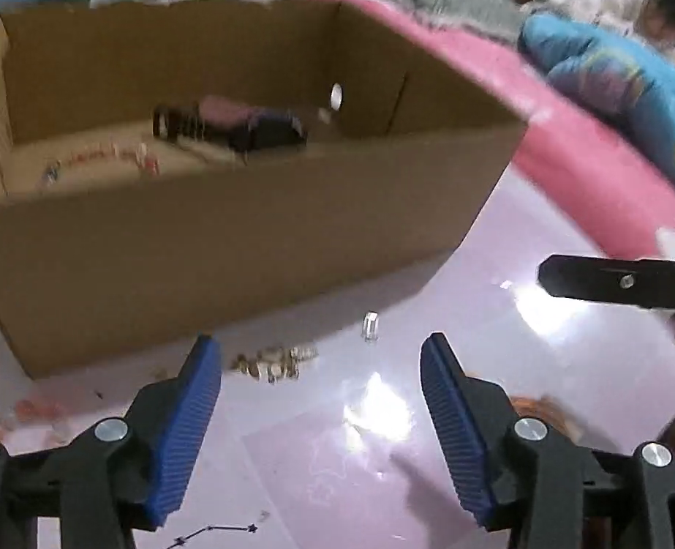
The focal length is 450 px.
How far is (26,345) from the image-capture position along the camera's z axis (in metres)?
0.160

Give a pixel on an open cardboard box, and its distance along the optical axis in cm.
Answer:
[202, 215], 16.0 cm

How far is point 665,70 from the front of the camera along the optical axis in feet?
2.045

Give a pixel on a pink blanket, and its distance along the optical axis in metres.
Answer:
(575, 113), 0.592 metres

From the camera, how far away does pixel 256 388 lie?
21.8 centimetres

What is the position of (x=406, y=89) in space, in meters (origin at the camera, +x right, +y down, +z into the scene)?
(0.055, -0.144, 0.328)

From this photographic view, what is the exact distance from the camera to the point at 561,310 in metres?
0.315

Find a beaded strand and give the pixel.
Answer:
(100,154)

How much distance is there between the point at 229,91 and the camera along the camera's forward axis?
1.190 feet

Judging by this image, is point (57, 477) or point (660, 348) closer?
point (57, 477)

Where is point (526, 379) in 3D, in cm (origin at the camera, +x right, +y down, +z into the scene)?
(12.1, 6.9, 26.5)

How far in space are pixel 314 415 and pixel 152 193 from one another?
13.4 centimetres

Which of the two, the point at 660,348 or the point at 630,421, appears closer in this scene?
the point at 630,421

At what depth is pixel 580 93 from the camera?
62.3 centimetres

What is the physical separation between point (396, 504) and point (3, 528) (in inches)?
7.06

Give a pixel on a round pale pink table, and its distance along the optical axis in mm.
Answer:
[393,471], 206 mm

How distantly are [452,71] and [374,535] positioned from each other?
0.950 ft

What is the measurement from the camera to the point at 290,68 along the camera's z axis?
38.0 cm

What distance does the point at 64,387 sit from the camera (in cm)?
18.4

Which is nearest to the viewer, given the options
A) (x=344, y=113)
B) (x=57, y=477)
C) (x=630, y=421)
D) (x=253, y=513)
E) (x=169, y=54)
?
(x=57, y=477)

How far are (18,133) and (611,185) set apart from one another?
0.559m
